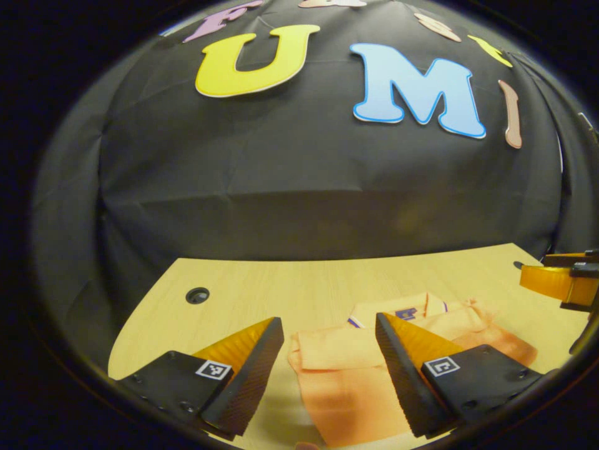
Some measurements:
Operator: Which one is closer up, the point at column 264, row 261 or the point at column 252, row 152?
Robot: The point at column 252, row 152
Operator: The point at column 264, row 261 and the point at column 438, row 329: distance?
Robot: 426 millimetres
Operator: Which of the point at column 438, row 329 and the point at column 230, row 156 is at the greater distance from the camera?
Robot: The point at column 230, row 156
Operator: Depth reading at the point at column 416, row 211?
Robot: 425 millimetres
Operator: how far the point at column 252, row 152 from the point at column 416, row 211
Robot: 418 millimetres
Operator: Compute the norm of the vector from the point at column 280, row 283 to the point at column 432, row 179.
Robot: 449 millimetres
